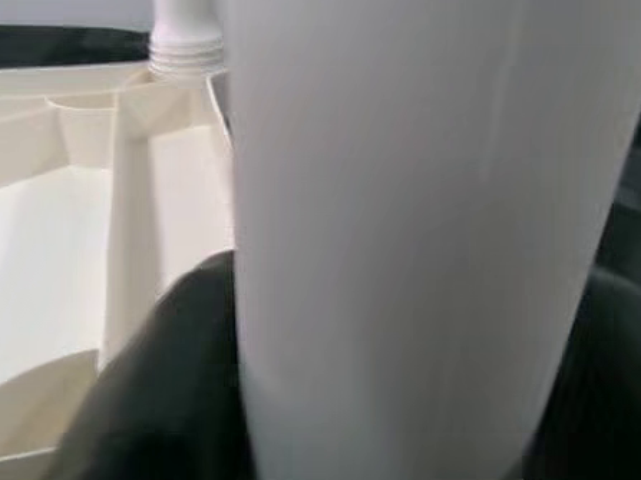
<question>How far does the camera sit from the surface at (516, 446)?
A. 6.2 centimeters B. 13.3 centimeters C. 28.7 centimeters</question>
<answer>A</answer>
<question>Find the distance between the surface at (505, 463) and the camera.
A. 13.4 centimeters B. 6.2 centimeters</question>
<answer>B</answer>
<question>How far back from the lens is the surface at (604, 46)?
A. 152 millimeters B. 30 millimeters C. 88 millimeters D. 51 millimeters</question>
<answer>D</answer>
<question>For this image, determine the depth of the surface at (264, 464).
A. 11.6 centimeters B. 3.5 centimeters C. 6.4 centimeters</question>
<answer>C</answer>
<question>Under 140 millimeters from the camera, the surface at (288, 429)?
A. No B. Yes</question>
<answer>B</answer>
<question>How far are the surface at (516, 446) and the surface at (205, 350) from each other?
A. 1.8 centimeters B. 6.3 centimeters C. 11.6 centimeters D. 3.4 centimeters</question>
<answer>D</answer>
